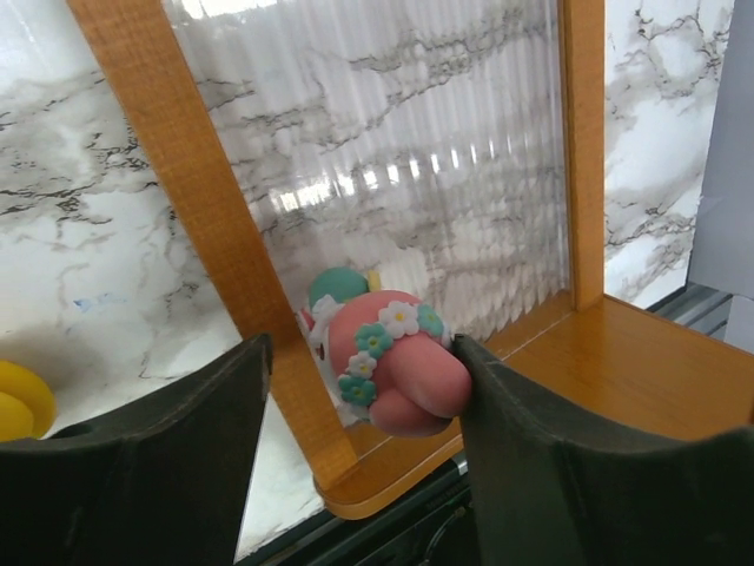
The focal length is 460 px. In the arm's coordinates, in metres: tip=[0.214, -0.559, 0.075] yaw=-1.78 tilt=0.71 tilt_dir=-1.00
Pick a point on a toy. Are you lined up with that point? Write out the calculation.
Toy: pixel (381, 342)
Going straight down, the gripper lands at: (360, 346)
Gap right in the picture ~ -0.003 m
Gap up in the picture ~ 0.012 m
Picture right, in the arm's axes = (cos(yaw), sin(yaw)) = (cos(-1.78), sin(-1.78)) = (-0.208, -0.978)
Picture up, in the arm's axes = (-sin(yaw), cos(yaw)) = (0.978, -0.208)
Move = gap right * picture right + gap up * picture up = -0.003 * (-0.208, -0.978) + 0.012 * (0.978, -0.208) = (0.012, 0.000) m
Goal = tip + move = (0.214, -0.559) + (0.012, 0.000) = (0.226, -0.559) m
Distance to move = sqrt(0.012**2 + 0.000**2) = 0.012 m
Lined up (within 0.02 m)? 0.012 < 0.02, so yes
